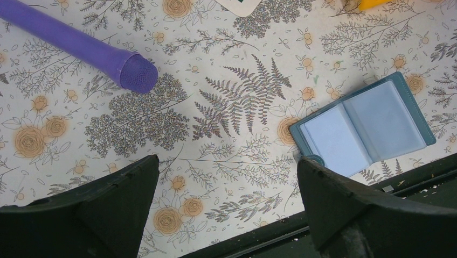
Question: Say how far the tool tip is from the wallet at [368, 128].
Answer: 24.5 centimeters

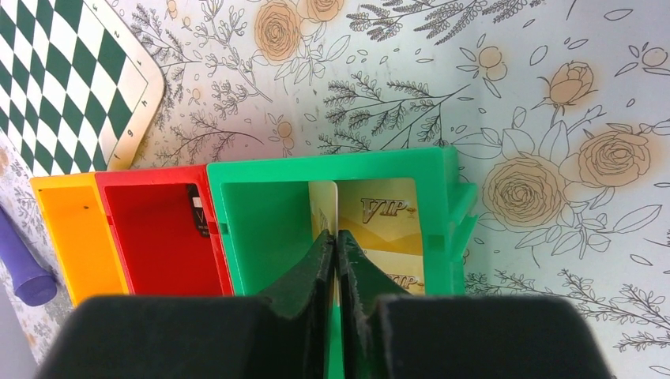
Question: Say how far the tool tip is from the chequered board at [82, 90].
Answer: 37.0 centimeters

